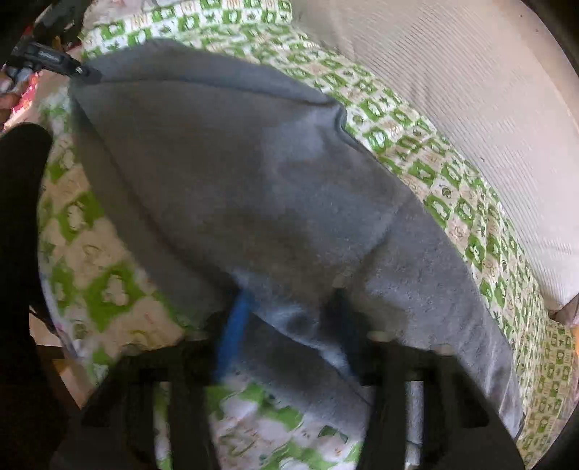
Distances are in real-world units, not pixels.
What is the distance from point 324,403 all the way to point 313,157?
174mm

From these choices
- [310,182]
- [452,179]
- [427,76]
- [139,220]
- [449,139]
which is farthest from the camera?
[449,139]

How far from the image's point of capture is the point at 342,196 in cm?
16.0

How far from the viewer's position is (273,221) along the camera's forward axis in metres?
0.144

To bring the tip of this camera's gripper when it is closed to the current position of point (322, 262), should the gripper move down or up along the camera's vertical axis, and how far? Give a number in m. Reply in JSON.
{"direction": "up", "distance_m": 0.022}

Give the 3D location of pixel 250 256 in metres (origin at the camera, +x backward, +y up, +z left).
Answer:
(-0.128, -0.010, 0.022)

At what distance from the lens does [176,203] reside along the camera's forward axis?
0.134 metres

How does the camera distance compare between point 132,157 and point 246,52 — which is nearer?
point 132,157

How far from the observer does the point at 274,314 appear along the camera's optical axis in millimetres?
117

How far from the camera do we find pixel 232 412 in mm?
87

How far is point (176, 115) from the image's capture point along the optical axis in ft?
0.507

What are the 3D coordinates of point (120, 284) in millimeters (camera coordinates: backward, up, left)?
(-111, -29, 108)

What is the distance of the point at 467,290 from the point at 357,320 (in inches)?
5.34

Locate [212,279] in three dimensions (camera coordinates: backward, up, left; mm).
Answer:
(-121, -23, 43)

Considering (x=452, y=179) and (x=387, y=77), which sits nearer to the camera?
(x=452, y=179)

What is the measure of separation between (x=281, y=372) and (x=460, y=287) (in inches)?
6.17

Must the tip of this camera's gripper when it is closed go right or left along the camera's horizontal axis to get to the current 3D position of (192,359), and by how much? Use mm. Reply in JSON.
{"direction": "left", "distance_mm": 34}

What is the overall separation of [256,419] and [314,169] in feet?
0.569

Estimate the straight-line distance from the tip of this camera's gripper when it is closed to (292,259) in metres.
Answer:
0.025

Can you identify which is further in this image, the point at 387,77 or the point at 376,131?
the point at 387,77

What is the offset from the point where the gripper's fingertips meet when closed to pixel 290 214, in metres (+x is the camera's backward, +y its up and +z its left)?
(-0.019, 0.053, -0.001)

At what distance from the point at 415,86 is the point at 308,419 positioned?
544mm

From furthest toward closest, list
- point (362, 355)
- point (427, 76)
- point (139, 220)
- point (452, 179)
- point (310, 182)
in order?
point (427, 76), point (452, 179), point (310, 182), point (139, 220), point (362, 355)

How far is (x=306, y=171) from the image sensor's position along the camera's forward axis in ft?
0.539

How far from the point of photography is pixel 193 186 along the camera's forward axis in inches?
5.57

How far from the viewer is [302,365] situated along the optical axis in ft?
0.350
